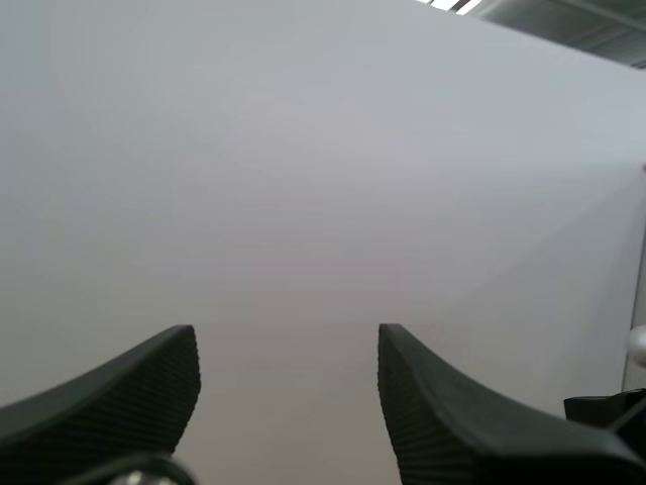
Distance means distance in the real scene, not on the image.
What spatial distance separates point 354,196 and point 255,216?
0.450 ft

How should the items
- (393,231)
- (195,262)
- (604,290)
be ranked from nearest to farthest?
(195,262)
(393,231)
(604,290)

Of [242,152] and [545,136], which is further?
[545,136]

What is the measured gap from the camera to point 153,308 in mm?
477

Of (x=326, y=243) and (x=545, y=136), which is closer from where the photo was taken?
(x=326, y=243)

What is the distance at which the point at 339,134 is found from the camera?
20.84 inches

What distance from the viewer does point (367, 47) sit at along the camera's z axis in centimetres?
53.8

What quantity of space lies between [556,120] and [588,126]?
0.217 ft

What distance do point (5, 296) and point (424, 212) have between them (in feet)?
1.731

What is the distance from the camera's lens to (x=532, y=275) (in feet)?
2.059

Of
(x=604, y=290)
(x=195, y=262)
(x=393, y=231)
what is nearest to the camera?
(x=195, y=262)

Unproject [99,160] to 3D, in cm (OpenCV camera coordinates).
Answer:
(-26.7, -9.4, 45.0)

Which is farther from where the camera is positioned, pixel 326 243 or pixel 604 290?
pixel 604 290

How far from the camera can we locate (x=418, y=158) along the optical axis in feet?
1.855

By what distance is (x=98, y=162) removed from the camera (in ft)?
1.476

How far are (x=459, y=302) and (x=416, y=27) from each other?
0.407m

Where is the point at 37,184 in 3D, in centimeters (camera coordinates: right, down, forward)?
(-32.7, -6.4, 43.5)

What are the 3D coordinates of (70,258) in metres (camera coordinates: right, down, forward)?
(-0.300, 0.019, 0.448)

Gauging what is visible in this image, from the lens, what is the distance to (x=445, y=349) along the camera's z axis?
1.950 ft

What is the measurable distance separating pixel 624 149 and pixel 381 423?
0.609m

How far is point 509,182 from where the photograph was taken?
0.607m

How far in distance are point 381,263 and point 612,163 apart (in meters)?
0.448

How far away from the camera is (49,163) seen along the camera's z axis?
0.437 metres
